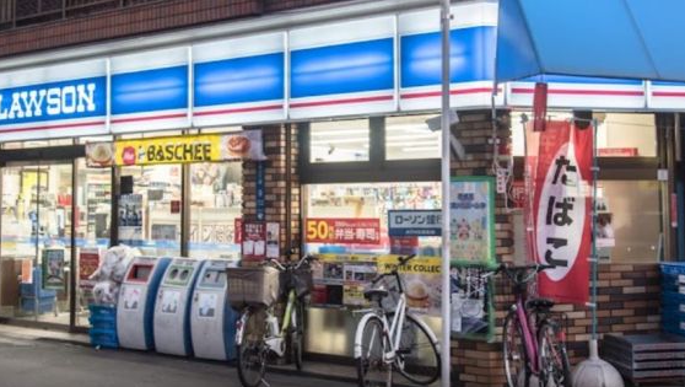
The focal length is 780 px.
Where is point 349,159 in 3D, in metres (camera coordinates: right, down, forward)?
(0.08, -0.40, 9.20)

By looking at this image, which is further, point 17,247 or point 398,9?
point 17,247

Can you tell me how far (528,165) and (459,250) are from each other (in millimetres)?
1106

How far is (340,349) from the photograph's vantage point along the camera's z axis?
916 centimetres

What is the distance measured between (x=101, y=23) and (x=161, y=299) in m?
3.94

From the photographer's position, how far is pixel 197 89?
987 cm

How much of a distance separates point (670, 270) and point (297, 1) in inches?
203

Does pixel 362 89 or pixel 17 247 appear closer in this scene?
pixel 362 89

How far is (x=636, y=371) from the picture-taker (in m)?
7.84

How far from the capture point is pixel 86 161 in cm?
1111

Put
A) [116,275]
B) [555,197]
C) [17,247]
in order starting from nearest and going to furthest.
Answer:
[555,197], [116,275], [17,247]

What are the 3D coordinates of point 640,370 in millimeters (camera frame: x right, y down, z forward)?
(2985, 1773, 7857)

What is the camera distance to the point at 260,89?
30.4 feet

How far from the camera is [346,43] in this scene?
8.56m

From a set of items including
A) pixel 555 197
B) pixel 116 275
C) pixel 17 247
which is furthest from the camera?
pixel 17 247

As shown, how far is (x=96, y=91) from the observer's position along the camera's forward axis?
35.7 feet

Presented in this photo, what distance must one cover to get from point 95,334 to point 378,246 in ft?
13.8

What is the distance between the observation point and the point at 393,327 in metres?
7.61

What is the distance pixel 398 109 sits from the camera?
8.18 metres

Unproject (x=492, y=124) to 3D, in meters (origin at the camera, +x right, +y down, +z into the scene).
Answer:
(1.52, -0.69, 7.89)

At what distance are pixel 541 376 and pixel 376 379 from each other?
4.89 feet

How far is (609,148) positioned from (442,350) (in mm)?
3247
